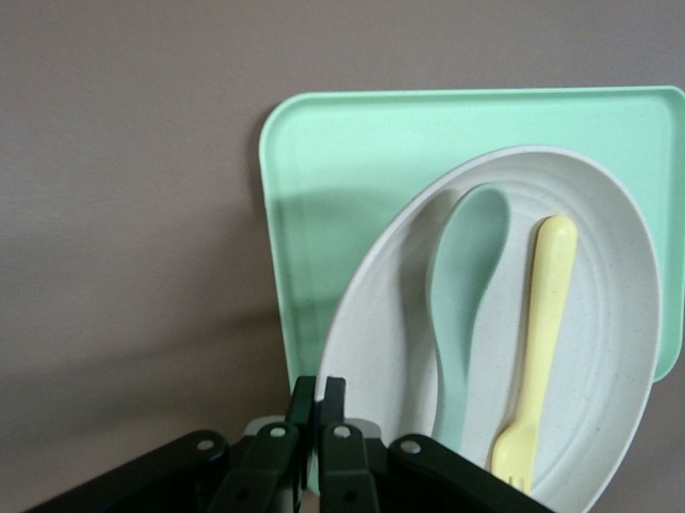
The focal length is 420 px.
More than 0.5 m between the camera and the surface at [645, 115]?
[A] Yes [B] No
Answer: B
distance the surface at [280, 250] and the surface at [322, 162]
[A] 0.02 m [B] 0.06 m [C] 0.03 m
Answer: B
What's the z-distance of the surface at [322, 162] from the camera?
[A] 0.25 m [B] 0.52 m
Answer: A
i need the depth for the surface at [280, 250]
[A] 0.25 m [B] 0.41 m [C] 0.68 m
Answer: A
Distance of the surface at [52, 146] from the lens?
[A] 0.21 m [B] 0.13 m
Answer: A
